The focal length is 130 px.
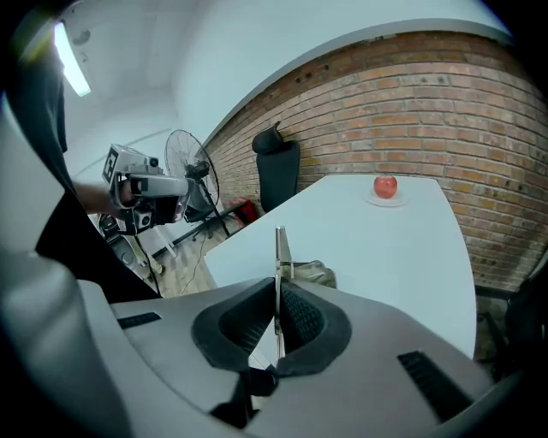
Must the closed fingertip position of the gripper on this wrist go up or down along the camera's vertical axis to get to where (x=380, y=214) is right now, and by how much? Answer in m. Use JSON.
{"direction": "up", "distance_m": 0.061}

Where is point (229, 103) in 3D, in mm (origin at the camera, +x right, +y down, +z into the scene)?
(-393, -976, 871)

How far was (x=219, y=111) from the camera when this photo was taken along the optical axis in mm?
1004

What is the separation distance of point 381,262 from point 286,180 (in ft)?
2.373

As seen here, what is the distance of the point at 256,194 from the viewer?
1.535 meters

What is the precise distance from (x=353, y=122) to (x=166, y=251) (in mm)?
3339

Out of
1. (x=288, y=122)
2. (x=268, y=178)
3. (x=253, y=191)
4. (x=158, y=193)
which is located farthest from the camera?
(x=253, y=191)

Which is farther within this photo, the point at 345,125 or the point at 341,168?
the point at 341,168

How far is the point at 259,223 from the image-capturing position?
0.466 meters

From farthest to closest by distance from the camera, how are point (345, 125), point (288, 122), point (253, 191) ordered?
point (253, 191), point (288, 122), point (345, 125)

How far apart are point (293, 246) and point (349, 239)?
136mm

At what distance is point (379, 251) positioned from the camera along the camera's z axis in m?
0.216

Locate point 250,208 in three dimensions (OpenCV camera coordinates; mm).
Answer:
(-315, -115, 1662)

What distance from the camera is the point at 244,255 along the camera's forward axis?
13.14 inches

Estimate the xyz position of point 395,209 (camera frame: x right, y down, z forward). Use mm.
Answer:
(359, -24, 304)

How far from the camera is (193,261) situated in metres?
1.689

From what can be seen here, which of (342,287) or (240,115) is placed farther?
(240,115)

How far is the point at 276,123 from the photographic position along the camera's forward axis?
0.704 meters

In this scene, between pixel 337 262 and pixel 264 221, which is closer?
pixel 337 262

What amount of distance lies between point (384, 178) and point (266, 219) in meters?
0.434

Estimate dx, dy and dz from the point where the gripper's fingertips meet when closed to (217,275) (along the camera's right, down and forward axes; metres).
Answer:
(-0.137, 0.092, 0.186)

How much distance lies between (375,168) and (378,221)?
1.547ft

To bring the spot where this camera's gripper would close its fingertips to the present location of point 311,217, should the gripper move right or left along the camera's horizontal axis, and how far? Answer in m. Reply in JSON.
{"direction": "right", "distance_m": 0.124}

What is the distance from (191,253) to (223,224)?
106.6cm

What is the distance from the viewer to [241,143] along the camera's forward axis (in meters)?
1.243

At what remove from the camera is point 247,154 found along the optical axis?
1.272 meters

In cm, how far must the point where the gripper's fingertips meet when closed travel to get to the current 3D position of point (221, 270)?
24.9
